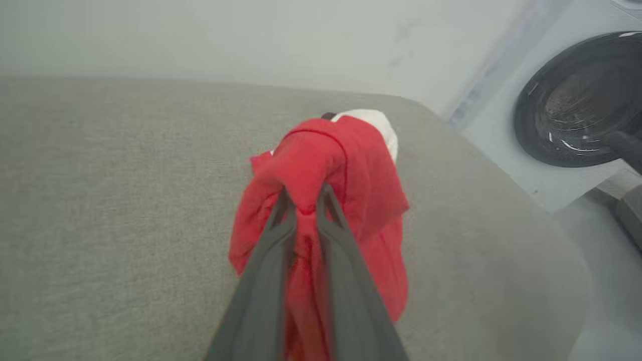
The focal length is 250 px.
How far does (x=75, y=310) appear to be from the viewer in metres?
0.13

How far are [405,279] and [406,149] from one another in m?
0.23

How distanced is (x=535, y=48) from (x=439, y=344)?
44.24 inches

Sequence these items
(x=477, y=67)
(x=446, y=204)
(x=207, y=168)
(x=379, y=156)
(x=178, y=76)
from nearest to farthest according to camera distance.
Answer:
1. (x=379, y=156)
2. (x=207, y=168)
3. (x=446, y=204)
4. (x=178, y=76)
5. (x=477, y=67)

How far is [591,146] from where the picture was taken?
84.5cm

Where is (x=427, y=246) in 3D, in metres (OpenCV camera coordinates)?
(0.114, 0.078, 0.254)

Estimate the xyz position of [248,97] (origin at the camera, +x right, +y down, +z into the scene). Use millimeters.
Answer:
(-103, -110, 358)

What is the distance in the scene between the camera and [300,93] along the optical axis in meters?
0.42

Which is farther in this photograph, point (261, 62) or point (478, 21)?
point (478, 21)

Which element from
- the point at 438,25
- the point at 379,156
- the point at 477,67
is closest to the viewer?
the point at 379,156

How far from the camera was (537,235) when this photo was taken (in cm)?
34.1

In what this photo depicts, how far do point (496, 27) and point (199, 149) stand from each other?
1.04 metres

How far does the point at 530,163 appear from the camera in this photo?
105.2cm

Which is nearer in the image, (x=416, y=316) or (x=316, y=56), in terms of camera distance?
(x=416, y=316)

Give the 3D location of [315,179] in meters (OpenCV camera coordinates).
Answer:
(-0.001, 0.003, 0.095)

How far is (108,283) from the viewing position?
0.15m

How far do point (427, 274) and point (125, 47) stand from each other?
58.8cm

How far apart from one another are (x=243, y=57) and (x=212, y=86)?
0.687 ft

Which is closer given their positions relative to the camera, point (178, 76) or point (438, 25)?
point (178, 76)

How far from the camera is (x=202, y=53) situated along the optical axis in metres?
0.49

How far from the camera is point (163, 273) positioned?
6.30 inches

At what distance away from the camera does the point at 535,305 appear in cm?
25.3

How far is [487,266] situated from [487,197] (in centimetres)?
14.0
